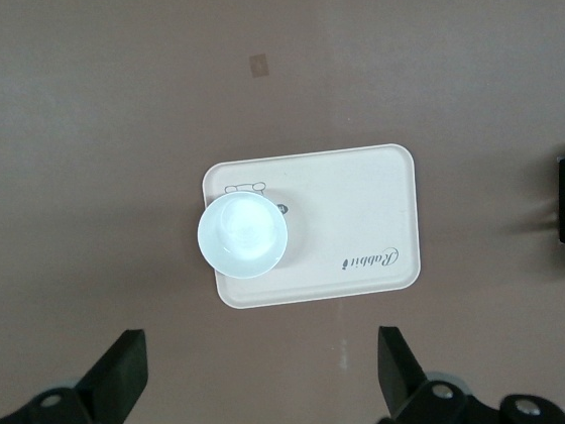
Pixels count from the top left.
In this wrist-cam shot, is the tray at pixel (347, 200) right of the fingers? Yes.
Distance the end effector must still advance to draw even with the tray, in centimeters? Around 41.5cm.
